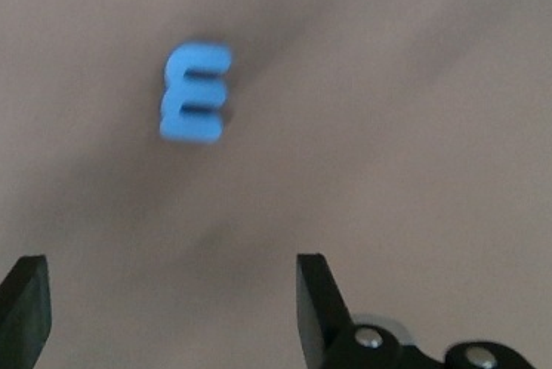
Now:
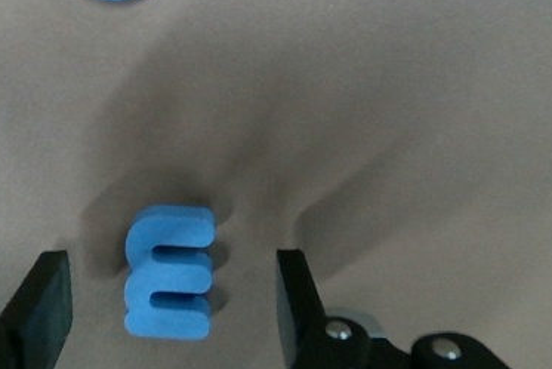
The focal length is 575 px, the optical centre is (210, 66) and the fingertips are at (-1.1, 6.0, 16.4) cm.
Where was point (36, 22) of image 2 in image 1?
out of view
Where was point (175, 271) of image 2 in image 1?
[199, 91]
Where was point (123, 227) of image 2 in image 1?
[164, 57]
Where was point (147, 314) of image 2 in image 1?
[176, 121]
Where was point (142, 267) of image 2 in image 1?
[176, 87]
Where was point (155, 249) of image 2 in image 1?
[186, 74]
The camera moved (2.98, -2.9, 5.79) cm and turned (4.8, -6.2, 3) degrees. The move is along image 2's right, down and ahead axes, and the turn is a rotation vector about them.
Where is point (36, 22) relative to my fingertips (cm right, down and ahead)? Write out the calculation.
Same point in image 1: out of view, so can't triangulate
Depth by eye ≈ 14.9 cm
Right of the camera = (x - centre x) · depth / focal length = (36 - 210) · 14.9 / 575 = -4.5 cm
Down from the camera = (y - centre y) · depth / focal length = (22 - 66) · 14.9 / 575 = -1.1 cm
Offset = (right, down, depth) - fingertips = (-4.5, -1.1, 14.9) - (-1.1, 6.0, 16.4) = (-3.4, -7.1, -1.5) cm
Would the fingertips close on that exact spot? no
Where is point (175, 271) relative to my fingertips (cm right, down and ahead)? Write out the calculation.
Same point in image 1: (199, 91)
Lens distortion: small
Without the rotation = (199, 91) rotated by (-4.8, 6.2, -3) degrees = (264, 139)
Shift in y = 139 - 271 = -132 px
Pixels from centre = 139 - 66 = 73 px
Depth = (focal length · move down - pixels from centre · move ahead) / shift = (575 · (-2.9) - 73 · 5.79) / (-132) = (-1667.5 - 422.67) / (-132) = -2090.17 / (-132) = 15.8 cm
Right of the camera = (x - centre x) · depth / focal length = (175 - 210) · 15.8 / 575 = -1.0 cm
Down from the camera = (y - centre y) · depth / focal length = (271 - 66) · 15.8 / 575 = 5.6 cm
Offset = (right, down, depth) - fingertips = (-1.0, 5.6, 15.8) - (-1.1, 6.0, 16.4) = (0.1, -0.4, -0.6) cm
Would the fingertips close on that exact spot? yes
